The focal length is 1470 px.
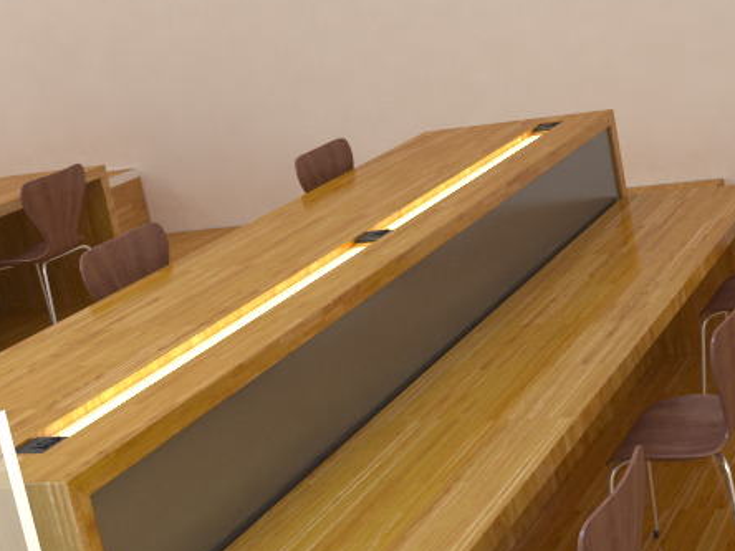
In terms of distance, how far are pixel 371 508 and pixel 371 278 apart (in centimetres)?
73

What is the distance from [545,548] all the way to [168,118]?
14.4 ft

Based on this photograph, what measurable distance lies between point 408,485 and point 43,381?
31.6 inches

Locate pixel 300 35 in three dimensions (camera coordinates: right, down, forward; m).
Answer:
(-0.33, -1.20, 7.31)

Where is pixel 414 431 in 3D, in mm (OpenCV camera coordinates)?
(108, 348, 3326)

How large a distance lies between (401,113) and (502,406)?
13.1 ft

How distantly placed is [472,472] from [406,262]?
0.81 metres

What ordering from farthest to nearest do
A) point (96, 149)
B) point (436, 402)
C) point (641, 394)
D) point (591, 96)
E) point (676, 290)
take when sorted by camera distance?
1. point (96, 149)
2. point (591, 96)
3. point (641, 394)
4. point (676, 290)
5. point (436, 402)

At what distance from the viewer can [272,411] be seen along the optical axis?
10.2 ft

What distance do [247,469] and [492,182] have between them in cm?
158

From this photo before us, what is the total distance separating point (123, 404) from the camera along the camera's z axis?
2889 mm

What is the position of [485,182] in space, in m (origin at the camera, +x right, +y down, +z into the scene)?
(0.35, -0.27, 4.34)

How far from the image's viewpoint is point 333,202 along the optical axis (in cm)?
452

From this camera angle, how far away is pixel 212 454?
2.92m

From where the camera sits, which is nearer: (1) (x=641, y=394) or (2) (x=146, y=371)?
(2) (x=146, y=371)

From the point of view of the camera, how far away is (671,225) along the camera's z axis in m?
4.67

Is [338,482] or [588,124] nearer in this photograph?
[338,482]

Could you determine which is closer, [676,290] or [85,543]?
[85,543]

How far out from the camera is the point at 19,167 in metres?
8.33

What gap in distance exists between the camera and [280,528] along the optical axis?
9.68 ft

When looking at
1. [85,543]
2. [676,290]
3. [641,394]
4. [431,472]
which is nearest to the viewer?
[85,543]

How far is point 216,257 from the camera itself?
13.4 ft

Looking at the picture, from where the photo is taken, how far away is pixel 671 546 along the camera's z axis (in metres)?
3.85
